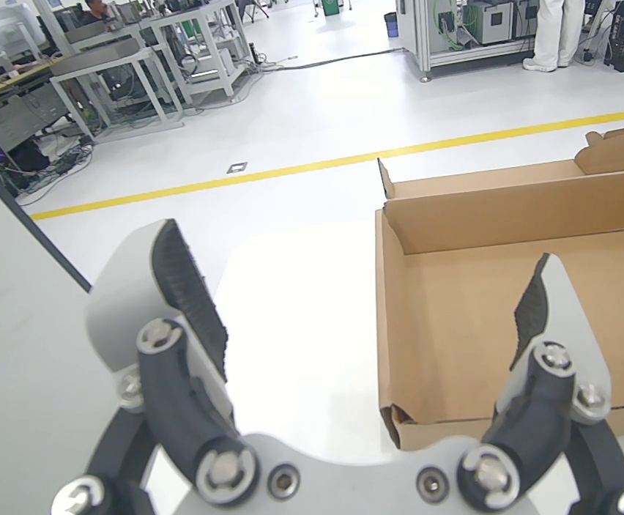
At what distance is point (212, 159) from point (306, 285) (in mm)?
2479

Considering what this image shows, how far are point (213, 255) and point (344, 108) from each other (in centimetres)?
169.3

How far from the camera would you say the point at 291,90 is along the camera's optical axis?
337.3 cm

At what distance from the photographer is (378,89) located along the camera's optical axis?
2.878 m

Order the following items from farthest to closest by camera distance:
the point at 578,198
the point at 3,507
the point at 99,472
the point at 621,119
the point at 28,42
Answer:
the point at 28,42 → the point at 621,119 → the point at 3,507 → the point at 578,198 → the point at 99,472

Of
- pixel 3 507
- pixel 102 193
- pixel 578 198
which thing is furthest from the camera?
pixel 102 193

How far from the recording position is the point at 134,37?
135.87 inches

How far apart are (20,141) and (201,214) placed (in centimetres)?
221.7

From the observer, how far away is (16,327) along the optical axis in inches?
17.79

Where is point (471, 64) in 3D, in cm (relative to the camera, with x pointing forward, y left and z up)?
(283.5, -139.8, 170.7)

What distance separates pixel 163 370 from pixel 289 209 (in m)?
1.884

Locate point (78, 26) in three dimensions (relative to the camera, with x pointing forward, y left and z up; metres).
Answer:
(3.959, 2.643, 2.600)

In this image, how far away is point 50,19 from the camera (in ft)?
11.575

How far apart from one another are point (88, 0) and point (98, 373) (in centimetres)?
533.4

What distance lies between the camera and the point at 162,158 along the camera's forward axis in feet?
9.409

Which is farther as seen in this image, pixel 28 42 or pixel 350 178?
pixel 28 42

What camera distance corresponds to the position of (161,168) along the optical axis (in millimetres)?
2729

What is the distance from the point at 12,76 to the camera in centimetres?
313.8

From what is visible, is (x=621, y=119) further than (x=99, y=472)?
Yes

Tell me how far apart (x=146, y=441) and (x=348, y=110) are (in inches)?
114.79

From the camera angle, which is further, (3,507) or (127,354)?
(3,507)

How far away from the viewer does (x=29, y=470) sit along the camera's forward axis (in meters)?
0.427

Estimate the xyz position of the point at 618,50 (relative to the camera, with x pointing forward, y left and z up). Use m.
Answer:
(2.177, -2.282, 1.548)
